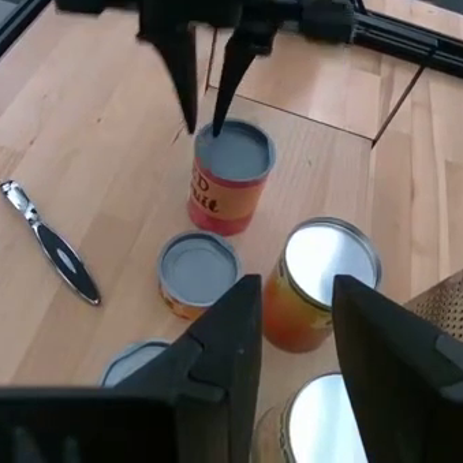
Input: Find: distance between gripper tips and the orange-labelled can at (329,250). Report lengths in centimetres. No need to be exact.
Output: approx. 20 centimetres
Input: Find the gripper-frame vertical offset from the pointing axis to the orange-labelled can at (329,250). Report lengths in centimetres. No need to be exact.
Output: down 7 centimetres
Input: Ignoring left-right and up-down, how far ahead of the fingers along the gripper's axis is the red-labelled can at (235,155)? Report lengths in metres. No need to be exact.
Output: approx. 0.25 metres
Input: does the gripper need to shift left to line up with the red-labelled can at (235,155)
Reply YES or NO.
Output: YES
